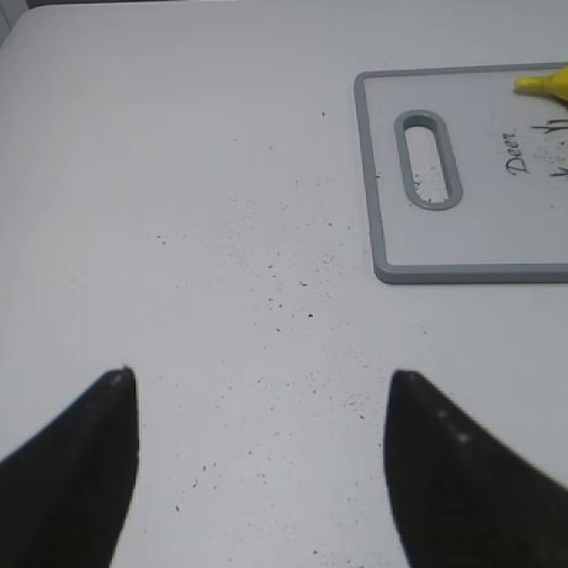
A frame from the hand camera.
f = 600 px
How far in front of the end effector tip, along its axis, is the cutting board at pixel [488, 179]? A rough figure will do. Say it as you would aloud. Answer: thirty-four centimetres
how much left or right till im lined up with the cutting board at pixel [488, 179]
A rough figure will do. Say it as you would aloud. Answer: right by seventeen centimetres
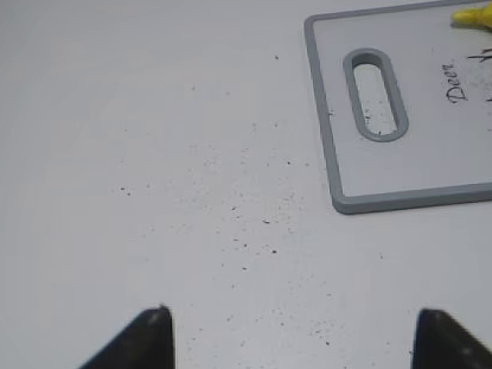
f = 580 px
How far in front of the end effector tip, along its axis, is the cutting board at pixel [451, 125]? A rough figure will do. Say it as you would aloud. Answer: thirty-four centimetres
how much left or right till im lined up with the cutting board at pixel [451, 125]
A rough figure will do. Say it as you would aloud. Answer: right by twelve centimetres
